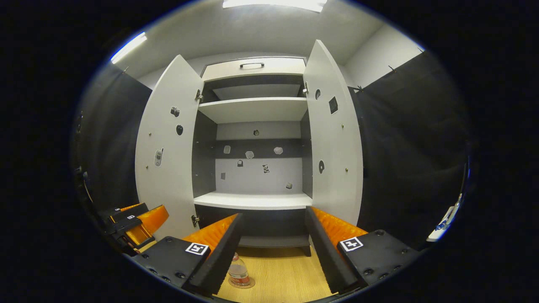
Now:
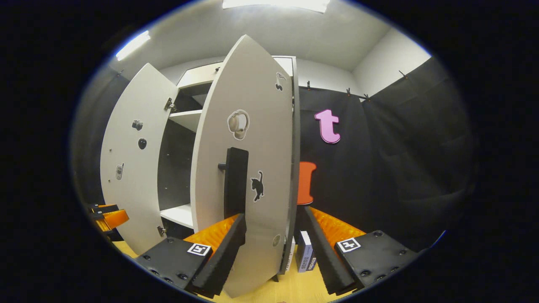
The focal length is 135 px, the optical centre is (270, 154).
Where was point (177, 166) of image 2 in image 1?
[203, 154]
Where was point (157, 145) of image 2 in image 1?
[191, 132]
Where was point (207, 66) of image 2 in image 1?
[230, 62]
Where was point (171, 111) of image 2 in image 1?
[200, 101]
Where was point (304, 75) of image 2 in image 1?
hidden
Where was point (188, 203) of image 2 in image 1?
[214, 190]
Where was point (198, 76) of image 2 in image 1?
[222, 71]
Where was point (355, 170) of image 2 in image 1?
hidden
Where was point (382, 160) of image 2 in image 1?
[379, 142]
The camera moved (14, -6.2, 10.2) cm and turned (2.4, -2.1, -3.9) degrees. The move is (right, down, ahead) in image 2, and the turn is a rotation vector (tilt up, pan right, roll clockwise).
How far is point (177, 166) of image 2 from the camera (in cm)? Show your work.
In image 1: (203, 154)
Lens distortion: too large to triangulate
Estimated depth ≈ 54.9 cm
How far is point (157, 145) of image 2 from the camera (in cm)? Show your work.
In image 1: (191, 132)
Lens distortion: too large to triangulate
Estimated depth ≈ 40.2 cm
